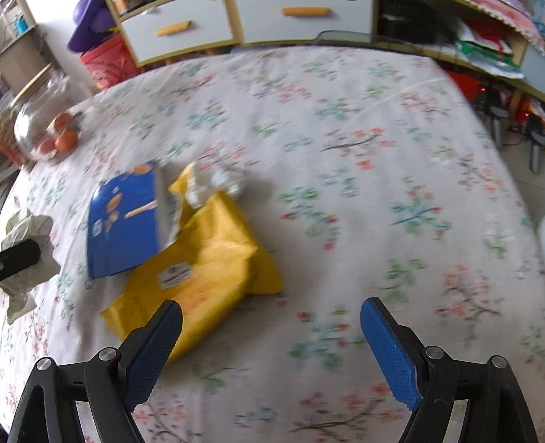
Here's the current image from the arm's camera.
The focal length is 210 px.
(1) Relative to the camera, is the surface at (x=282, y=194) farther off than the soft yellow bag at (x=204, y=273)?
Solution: yes
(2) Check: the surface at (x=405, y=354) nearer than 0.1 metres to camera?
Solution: yes
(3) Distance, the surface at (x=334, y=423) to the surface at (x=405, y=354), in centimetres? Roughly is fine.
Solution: Looks like 6 centimetres.
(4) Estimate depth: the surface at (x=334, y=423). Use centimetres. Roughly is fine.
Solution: Close to 9 centimetres.
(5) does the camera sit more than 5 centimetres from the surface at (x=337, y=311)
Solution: yes
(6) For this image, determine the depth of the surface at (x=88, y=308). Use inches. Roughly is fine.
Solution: 5 inches or so.
